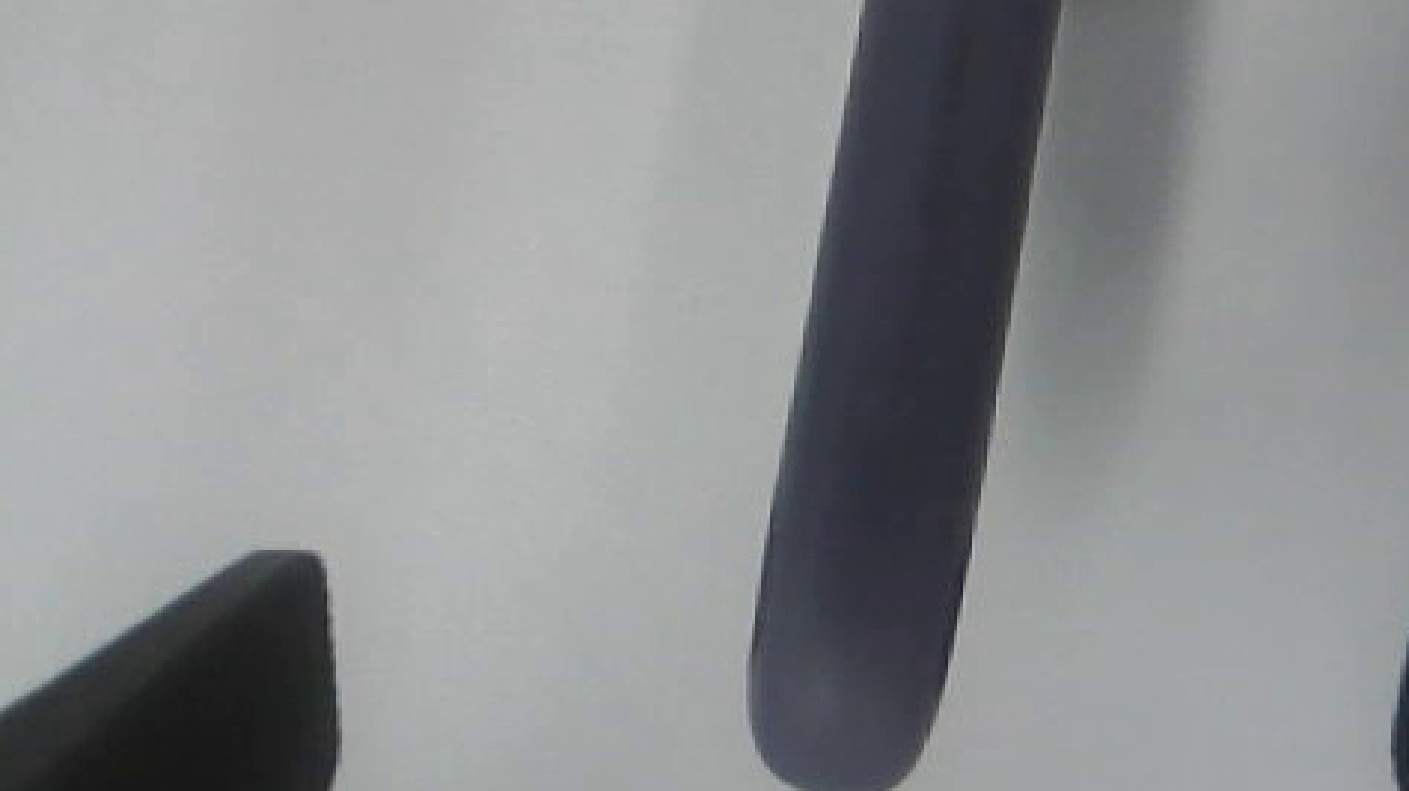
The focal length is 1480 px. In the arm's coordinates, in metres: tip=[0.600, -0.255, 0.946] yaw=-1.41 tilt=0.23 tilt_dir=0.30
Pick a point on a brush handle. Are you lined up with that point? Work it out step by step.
Brush handle: pixel (890, 417)
Where the gripper would land: (874, 428)
Error right in the picture ≈ 0.002 m
Error up in the picture ≈ 0.002 m
Picture right, in the arm's axes = (cos(yaw), sin(yaw)) = (cos(-1.41), sin(-1.41)) = (0.160, -0.987)
Picture up, in the arm's axes = (-sin(yaw), cos(yaw)) = (0.987, 0.160)
Move = error right × picture right + error up × picture up = 0.002 × (0.160, -0.987) + 0.002 × (0.987, 0.160) = (0.002, -0.002) m
Target = tip + move = (0.600, -0.255) + (0.002, -0.002) = (0.602, -0.257) m
Length of the move = √(0.002² + (-0.002)²) = 0.003 m
Lined up (within 0.02 m)? 0.003 < 0.02, so yes
